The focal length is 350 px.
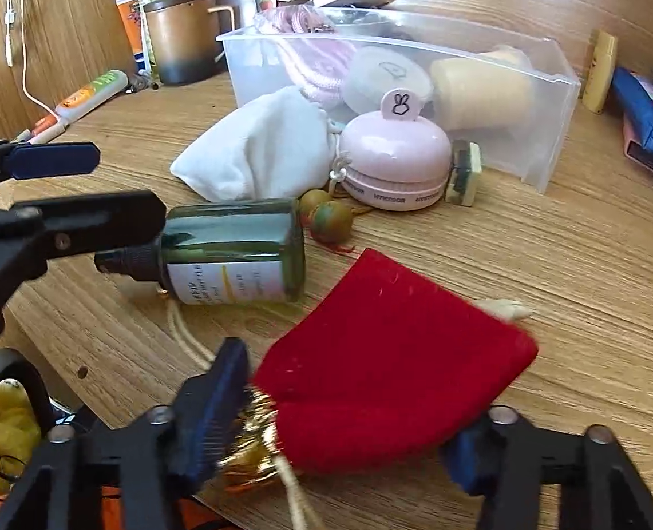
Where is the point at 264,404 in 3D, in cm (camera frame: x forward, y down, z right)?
(9.7, 4.1, -1.8)

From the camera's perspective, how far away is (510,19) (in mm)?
310

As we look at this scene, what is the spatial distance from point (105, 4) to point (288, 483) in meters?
0.589

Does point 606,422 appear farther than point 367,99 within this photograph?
No

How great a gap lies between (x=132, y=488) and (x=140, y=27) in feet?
1.850

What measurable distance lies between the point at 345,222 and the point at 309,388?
86mm

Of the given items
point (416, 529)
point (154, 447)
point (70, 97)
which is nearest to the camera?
point (154, 447)

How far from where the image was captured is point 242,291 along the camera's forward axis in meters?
0.126

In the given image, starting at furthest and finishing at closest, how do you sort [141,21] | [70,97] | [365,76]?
[141,21]
[70,97]
[365,76]

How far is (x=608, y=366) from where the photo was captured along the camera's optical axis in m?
0.113

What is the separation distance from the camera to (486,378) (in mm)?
78

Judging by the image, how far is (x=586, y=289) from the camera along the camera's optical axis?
14.1 centimetres

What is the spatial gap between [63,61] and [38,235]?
0.465m

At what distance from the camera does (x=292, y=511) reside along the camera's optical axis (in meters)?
0.091

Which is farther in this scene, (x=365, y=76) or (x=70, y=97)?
(x=70, y=97)

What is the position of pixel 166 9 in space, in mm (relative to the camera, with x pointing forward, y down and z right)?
(283, -279, -176)

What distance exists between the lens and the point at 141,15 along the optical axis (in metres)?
0.370

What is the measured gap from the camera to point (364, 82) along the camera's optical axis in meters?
0.208

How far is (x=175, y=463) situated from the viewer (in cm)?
6.3

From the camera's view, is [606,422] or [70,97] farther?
[70,97]

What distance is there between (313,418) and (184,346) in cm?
7.0

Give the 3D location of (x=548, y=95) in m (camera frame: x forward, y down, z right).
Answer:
(0.150, -0.093, 0.122)

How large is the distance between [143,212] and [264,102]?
9.8cm
